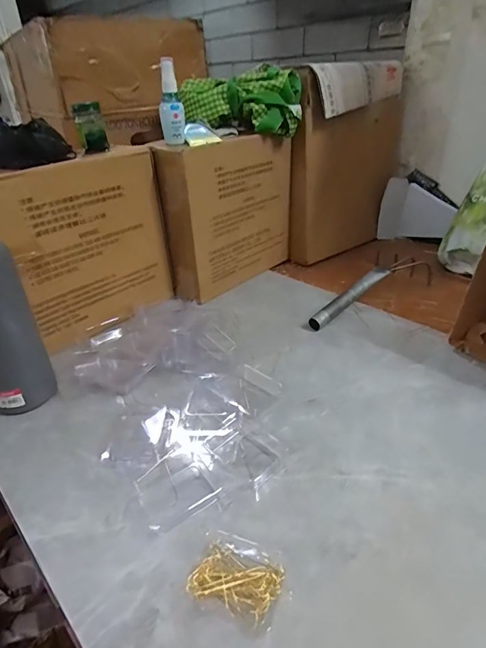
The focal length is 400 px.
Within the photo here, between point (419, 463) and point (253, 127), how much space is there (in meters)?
0.61

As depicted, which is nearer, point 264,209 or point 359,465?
point 359,465

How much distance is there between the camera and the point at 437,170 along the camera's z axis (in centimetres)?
96.6

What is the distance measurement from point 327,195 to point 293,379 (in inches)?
21.04

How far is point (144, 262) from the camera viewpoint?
2.370ft

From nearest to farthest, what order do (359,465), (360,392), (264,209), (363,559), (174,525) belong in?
(363,559) → (174,525) → (359,465) → (360,392) → (264,209)

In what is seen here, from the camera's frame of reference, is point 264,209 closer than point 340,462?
No

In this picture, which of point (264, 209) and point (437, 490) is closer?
point (437, 490)

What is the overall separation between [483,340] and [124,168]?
2.037 feet

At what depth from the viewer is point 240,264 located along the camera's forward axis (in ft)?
2.71

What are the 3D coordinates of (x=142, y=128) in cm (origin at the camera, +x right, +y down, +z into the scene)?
(-21.0, -41.0, 84.7)

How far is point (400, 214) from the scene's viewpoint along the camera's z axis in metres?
1.03

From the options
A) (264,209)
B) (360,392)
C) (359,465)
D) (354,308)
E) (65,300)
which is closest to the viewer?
(359,465)

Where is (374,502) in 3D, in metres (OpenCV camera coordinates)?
(0.130, 0.176, 0.398)

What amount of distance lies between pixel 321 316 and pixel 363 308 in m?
0.11

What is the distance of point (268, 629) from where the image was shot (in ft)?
1.01

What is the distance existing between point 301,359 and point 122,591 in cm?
37.0

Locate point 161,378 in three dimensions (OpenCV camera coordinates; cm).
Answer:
(-11.7, 7.8, 57.6)

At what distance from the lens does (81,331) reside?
0.67 m

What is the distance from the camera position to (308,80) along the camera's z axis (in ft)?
2.44

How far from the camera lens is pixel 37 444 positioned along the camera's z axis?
0.49m

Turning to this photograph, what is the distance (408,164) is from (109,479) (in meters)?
0.99

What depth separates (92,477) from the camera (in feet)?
1.43
